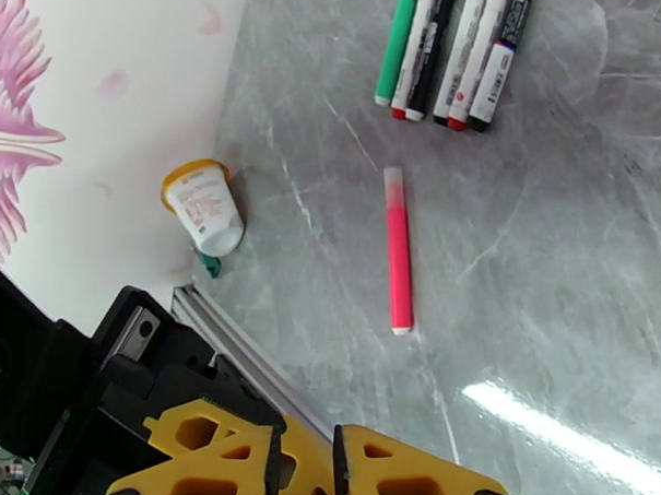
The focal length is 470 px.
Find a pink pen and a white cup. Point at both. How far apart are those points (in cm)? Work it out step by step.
Pink pen: pixel (396, 207), depth ≈ 36.3 cm
White cup: pixel (196, 193), depth ≈ 57.5 cm
Difference across the image ≈ 20.9 cm
Depth difference = 57.5 - 36.3 = 21.2 cm
Total distance = √(difference across the image² + depth difference²) = √(20.9² + 21.2²) = 29.8 cm
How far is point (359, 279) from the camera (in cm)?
40.7
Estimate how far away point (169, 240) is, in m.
0.77
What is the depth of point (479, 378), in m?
0.29
